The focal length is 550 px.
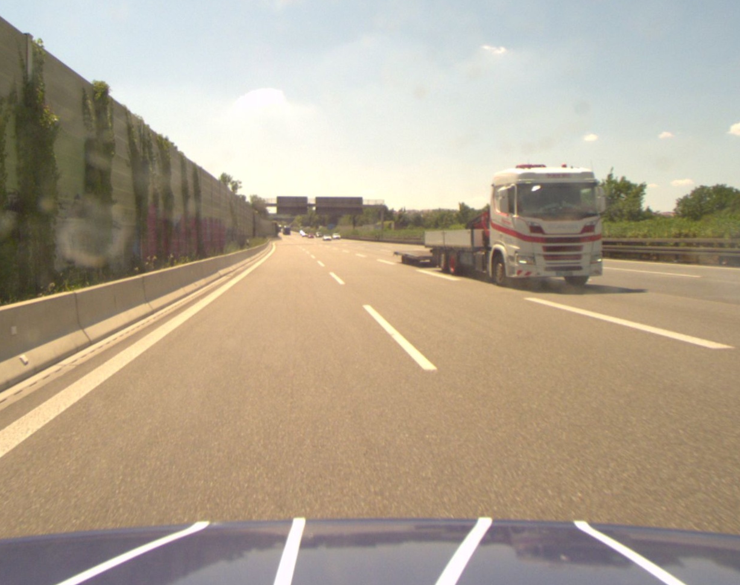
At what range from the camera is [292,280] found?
69.1ft

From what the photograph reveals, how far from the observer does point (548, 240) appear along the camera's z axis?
706 inches

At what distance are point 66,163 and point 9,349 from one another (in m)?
6.98

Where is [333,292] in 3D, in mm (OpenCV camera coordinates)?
(-1251, -49, 16754)

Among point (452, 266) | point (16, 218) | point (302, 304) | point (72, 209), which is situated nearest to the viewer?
point (16, 218)

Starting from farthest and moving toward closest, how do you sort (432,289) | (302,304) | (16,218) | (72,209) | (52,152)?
(432,289) > (302,304) > (72,209) > (52,152) > (16,218)

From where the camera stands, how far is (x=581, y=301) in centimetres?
1434

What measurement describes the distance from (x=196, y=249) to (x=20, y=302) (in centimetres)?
1884

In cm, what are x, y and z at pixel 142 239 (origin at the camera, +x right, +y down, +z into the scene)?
(-767, -175, 1733)

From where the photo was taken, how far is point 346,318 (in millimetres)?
11653

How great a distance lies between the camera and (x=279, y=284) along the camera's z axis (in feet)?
63.5

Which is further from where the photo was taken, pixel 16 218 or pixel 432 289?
pixel 432 289

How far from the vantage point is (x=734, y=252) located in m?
23.8

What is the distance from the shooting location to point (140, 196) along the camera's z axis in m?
16.7

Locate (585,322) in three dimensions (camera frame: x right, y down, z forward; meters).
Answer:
(3.93, 0.51, 11.04)

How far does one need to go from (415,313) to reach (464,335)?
2779 millimetres

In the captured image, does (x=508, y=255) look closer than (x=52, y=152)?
No

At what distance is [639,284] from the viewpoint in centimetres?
1818

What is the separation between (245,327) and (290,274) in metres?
13.9

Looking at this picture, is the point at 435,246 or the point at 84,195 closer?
the point at 84,195

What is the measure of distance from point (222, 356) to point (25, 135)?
5862 millimetres

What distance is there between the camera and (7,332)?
5.85 meters

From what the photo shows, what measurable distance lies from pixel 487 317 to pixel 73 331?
7.81 meters
